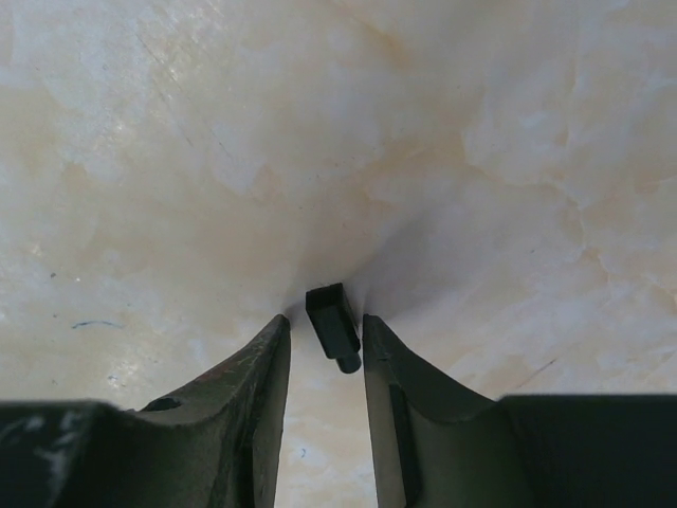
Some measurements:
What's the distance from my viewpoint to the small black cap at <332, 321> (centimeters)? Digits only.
14.0
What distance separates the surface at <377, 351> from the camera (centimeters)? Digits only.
10.2
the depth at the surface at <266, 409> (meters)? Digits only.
0.091
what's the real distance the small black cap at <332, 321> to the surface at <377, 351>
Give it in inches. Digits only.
1.5
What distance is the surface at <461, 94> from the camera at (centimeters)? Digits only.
11.3
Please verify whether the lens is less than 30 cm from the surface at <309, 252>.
yes
